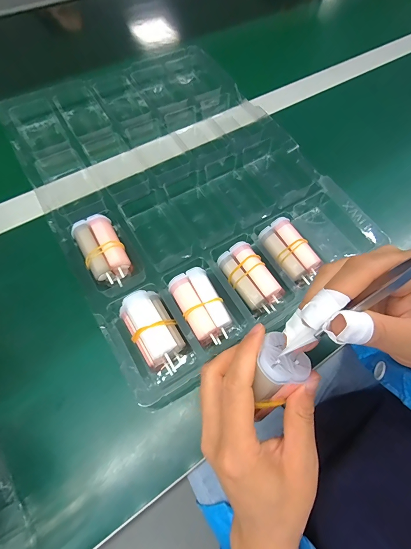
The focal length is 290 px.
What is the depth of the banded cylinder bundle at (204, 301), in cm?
26.5
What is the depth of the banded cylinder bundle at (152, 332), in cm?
25.1
